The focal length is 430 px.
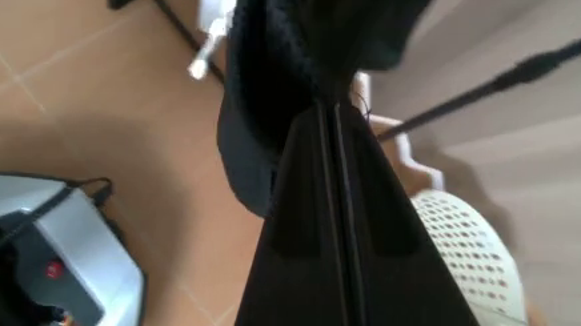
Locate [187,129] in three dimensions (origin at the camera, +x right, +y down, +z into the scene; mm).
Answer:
(-290, -95, 1243)

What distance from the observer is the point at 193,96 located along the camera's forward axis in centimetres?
126.5

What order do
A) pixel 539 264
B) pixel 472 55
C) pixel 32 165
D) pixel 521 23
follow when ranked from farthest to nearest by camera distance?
pixel 539 264
pixel 32 165
pixel 472 55
pixel 521 23

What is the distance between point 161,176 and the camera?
1.202m

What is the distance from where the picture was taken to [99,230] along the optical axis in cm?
88.2

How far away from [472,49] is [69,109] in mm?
1017

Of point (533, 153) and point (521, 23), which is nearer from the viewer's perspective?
point (521, 23)

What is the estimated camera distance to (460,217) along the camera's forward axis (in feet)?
3.762

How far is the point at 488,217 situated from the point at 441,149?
0.873ft

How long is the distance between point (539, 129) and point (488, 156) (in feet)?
0.677

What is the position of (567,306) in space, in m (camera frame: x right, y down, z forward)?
(0.845, 0.438, 1.331)

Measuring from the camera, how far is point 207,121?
1.265 metres

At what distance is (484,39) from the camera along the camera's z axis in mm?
905

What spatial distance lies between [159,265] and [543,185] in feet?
3.272

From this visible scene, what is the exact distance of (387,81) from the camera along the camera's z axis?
130.4 centimetres

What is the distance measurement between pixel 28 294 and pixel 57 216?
0.153m

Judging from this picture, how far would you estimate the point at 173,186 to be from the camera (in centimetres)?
120.7

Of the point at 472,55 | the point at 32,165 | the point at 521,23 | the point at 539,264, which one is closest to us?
the point at 521,23

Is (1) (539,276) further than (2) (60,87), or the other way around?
(1) (539,276)

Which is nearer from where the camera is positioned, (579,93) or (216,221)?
(579,93)

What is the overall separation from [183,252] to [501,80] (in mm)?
897

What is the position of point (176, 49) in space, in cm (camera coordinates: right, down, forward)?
(-33.2, -33.3, 127.1)

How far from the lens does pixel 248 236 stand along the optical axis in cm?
125.1
